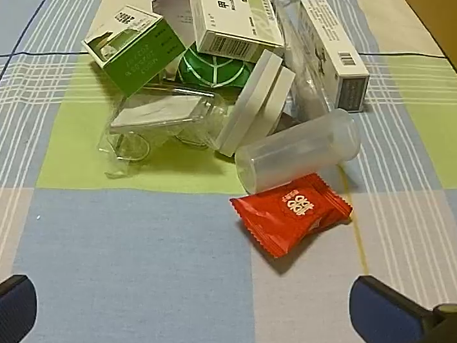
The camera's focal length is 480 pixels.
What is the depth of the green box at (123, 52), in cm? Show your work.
Actual size ≈ 5.6 cm
Endpoints: (102, 70), (164, 20)
Apparent size = √((164 - 102)² + (70 - 20)²) = 80 px
Distance from the camera = focal length · actual size / apparent size = 480 · 5.6 / 80 = 33.6 cm
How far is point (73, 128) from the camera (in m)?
0.373
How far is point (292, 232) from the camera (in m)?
0.279
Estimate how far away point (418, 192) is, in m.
0.321
